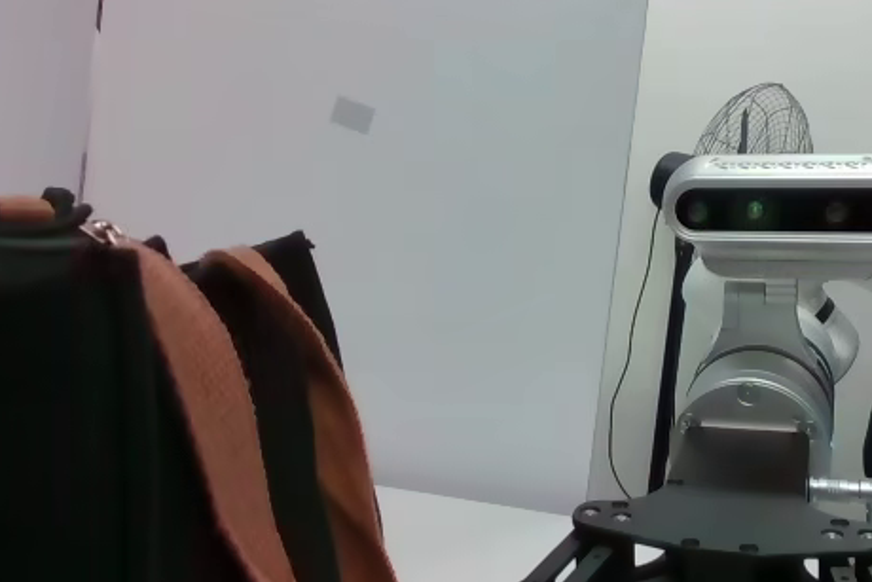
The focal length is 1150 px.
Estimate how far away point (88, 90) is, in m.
0.877
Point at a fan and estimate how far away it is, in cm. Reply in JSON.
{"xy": [764, 120], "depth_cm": 255.2}
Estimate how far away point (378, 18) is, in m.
0.860
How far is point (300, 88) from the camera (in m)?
0.866
